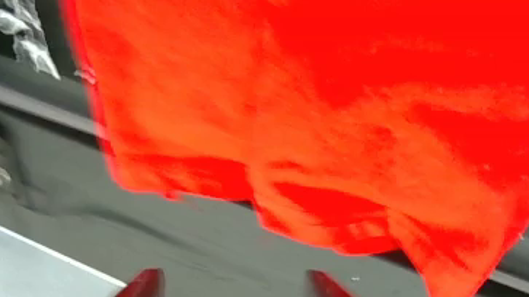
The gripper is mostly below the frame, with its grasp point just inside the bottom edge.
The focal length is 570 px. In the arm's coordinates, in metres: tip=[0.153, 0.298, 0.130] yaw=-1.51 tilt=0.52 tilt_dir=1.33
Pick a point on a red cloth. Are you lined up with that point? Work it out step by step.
Red cloth: pixel (370, 47)
Going straight down, the gripper lands at: (371, 90)
Offset right in the picture ≈ -0.002 m
Offset up in the picture ≈ 0.018 m
Picture right, in the arm's axes = (cos(yaw), sin(yaw)) = (cos(-1.51), sin(-1.51)) = (0.061, -0.998)
Picture up, in the arm's axes = (-sin(yaw), cos(yaw)) = (0.998, 0.061)
Move = offset right × picture right + offset up × picture up = -0.002 × (0.061, -0.998) + 0.018 × (0.998, 0.061) = (0.018, 0.003) m
Target = tip + move = (0.153, 0.298) + (0.018, 0.003) = (0.171, 0.301) m
Length of the move = √(0.018² + 0.003²) = 0.018 m
Lined up (within 0.02 m)? 0.018 < 0.02, so yes
